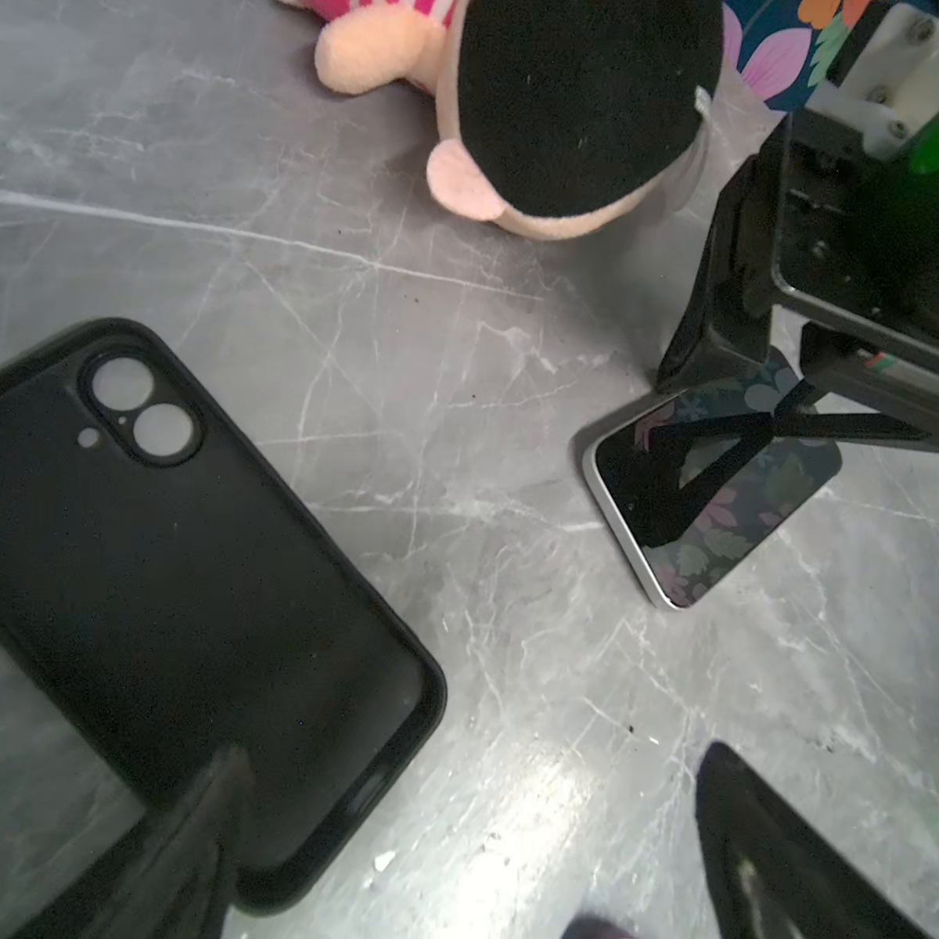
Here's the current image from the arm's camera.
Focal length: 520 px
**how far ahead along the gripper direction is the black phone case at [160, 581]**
About 60mm

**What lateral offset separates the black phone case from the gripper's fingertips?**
Left by 89mm

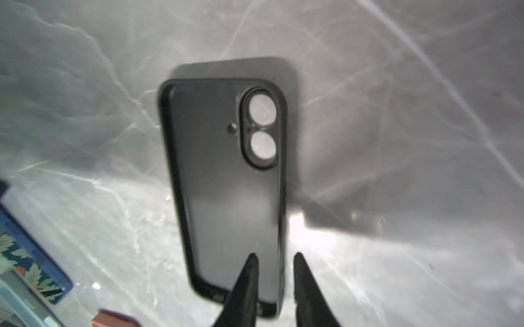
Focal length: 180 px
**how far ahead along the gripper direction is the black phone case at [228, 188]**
About 37mm

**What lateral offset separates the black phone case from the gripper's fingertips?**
Left by 28mm

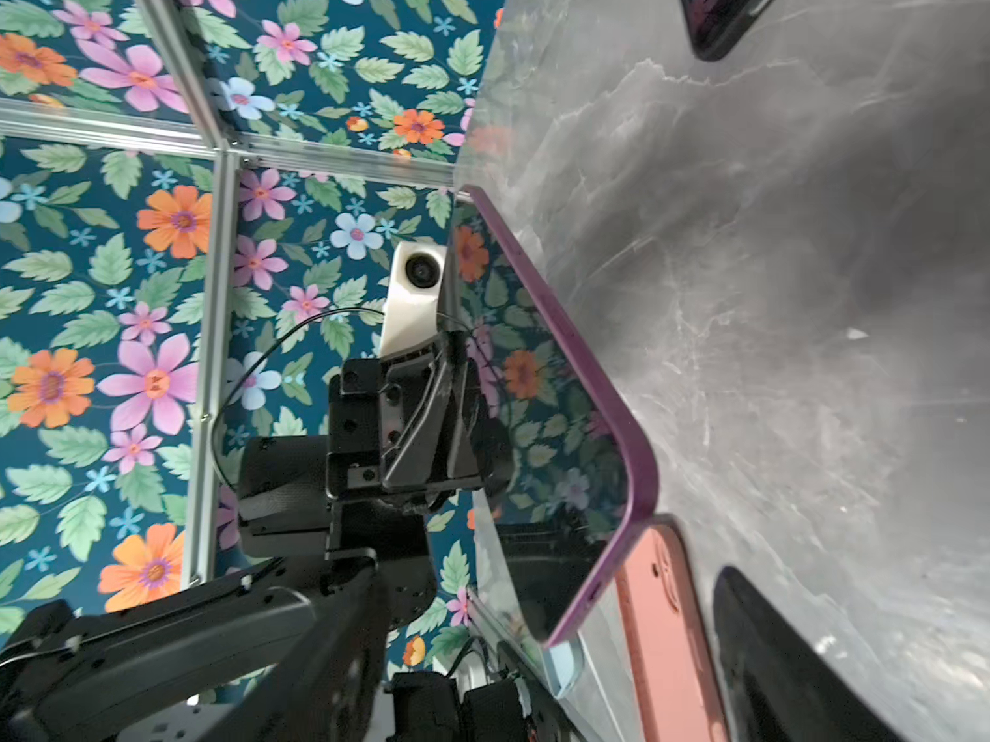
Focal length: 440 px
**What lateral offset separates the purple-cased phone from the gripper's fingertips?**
Right by 18mm

